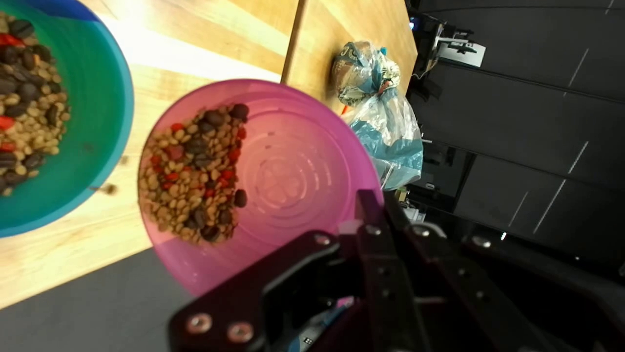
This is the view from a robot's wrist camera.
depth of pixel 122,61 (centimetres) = 20
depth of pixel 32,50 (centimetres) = 19
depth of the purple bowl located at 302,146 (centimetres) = 19
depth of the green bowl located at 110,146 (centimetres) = 22
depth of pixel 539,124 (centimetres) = 466
